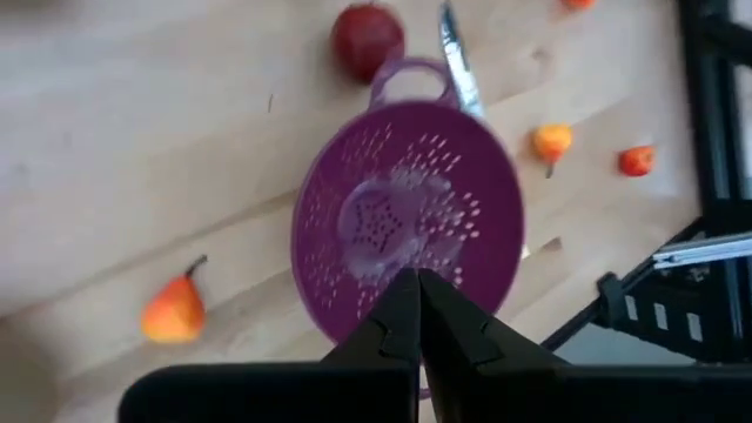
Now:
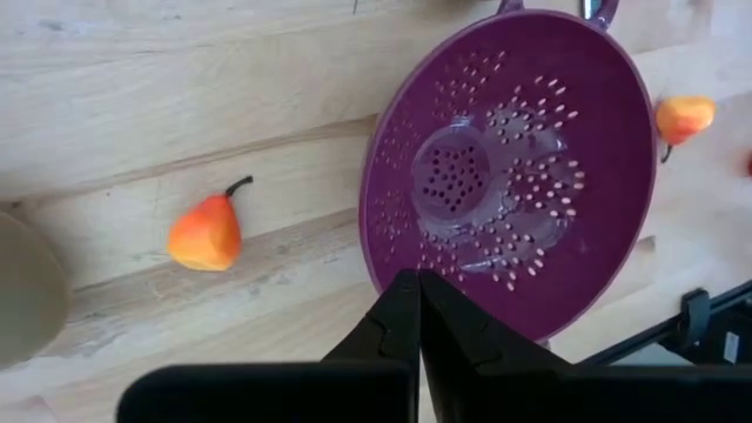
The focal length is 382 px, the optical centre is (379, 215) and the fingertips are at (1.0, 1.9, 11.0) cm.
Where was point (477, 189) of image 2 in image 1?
[398, 230]
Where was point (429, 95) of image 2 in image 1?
[339, 166]
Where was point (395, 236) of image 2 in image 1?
[335, 282]
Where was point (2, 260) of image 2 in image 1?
out of view
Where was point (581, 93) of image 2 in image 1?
[457, 143]
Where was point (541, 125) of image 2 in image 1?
[436, 169]
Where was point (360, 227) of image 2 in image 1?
[297, 284]
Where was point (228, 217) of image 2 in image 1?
[190, 294]
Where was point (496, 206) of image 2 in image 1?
[416, 240]
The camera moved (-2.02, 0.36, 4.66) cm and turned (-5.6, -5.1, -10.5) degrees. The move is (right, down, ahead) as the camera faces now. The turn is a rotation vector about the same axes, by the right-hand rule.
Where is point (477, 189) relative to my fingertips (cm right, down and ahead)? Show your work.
Match in image 1: (398, 230)
Lens distortion: small
Corrected for the turn = (398, 230) rotated by (5.6, 5.1, 10.5) degrees = (433, 199)
Disparity in x = 433 − 477 = -44 px
Pixels from centre = 433 − 379 = 54 px
Depth = (focal length × move right − pixels from centre × move ahead) / disparity = (382 × (-2.02) − 54 × 4.66) / (-44) = (-771.64 − 251.64) / (-44) = -1023.28 / (-44) = 23.3 cm
Right of the camera = (x − centre x) × depth / focal length = (477 − 379) × 23.3 / 382 = 6.0 cm
Down from the camera = (y − centre y) × depth / focal length = (189 − 215) × 23.3 / 382 = -1.6 cm
Offset = (right, down, depth) − fingertips = (6.0, -1.6, 23.3) − (1.0, 1.9, 11.0) = (5.0, -3.5, 12.3) cm
Between the fingers? no
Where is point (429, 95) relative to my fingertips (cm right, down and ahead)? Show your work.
Match in image 1: (339, 166)
Lens distortion: small
Corrected for the turn = (339, 166) rotated by (5.6, 5.1, 10.5) degrees = (386, 124)
Disparity in x = 386 − 429 = -43 px
Pixels from centre = 386 − 379 = 7 px
Depth = (focal length × move right − pixels from centre × move ahead) / disparity = (382 × (-2.02) − 7 × 4.66) / (-43) = (-771.64 − 32.62) / (-43) = -804.26 / (-43) = 18.7 cm
Right of the camera = (x − centre x) × depth / focal length = (429 − 379) × 18.7 / 382 = 2.4 cm
Down from the camera = (y − centre y) × depth / focal length = (95 − 215) × 18.7 / 382 = -5.9 cm
Offset = (right, down, depth) − fingertips = (2.4, -5.9, 18.7) − (1.0, 1.9, 11.0) = (1.4, -7.8, 7.7) cm
Between the fingers? no
